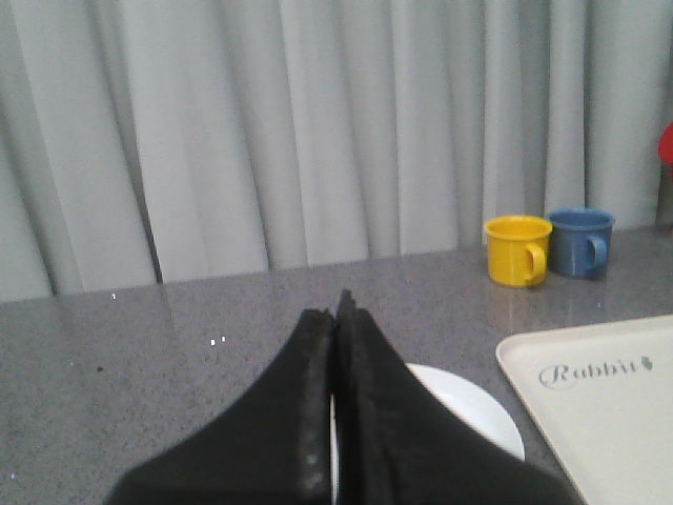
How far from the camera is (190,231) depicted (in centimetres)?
71.5

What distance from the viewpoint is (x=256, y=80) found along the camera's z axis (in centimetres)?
67.8

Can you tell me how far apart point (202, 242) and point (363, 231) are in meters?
0.228

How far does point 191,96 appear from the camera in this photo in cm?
65.8

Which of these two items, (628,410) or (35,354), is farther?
(35,354)

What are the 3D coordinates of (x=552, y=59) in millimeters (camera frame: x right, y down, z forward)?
(285, -224, 688)

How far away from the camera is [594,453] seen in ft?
1.208

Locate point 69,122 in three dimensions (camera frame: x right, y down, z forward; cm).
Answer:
(-33.9, -13.5, 65.8)

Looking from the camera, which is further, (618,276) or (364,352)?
(618,276)

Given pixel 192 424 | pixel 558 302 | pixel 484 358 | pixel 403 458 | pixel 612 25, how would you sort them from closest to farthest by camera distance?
1. pixel 403 458
2. pixel 192 424
3. pixel 484 358
4. pixel 558 302
5. pixel 612 25

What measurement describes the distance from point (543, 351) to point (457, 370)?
0.276ft

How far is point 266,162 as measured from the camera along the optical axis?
2.339 ft

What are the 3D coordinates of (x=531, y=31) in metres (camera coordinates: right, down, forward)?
(0.252, -0.257, 0.676)

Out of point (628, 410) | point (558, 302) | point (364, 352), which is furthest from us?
point (558, 302)

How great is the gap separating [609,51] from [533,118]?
12.4cm

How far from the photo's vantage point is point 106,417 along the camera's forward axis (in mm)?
470

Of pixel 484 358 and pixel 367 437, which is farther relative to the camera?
pixel 484 358

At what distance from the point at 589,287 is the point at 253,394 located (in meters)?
0.612

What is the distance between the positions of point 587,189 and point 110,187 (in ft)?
2.196

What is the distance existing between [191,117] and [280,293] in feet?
0.833

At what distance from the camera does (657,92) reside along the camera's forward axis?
0.696 meters

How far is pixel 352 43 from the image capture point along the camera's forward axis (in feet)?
2.200

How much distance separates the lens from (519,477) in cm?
6.1
